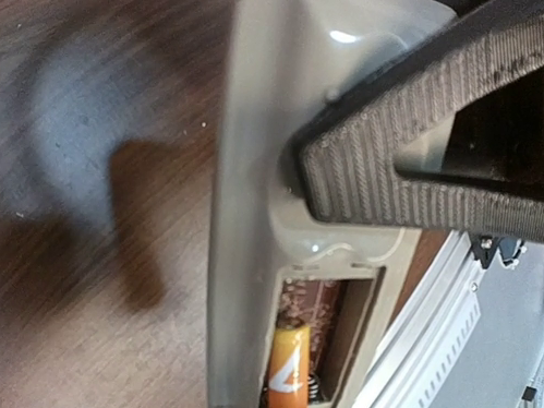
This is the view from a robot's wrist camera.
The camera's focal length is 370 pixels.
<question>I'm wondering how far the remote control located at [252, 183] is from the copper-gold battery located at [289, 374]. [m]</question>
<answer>0.048</answer>
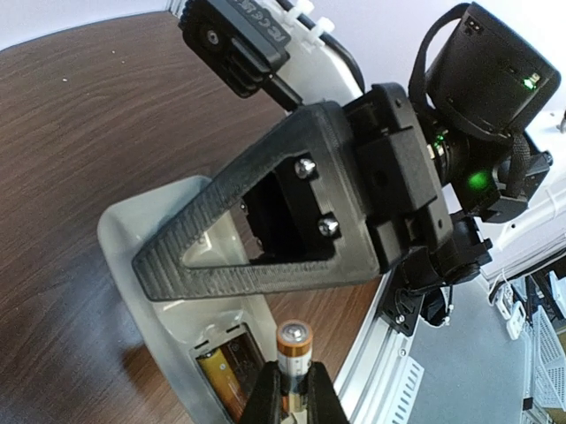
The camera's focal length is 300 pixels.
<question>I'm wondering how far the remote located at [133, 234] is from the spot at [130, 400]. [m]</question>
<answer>0.202</answer>
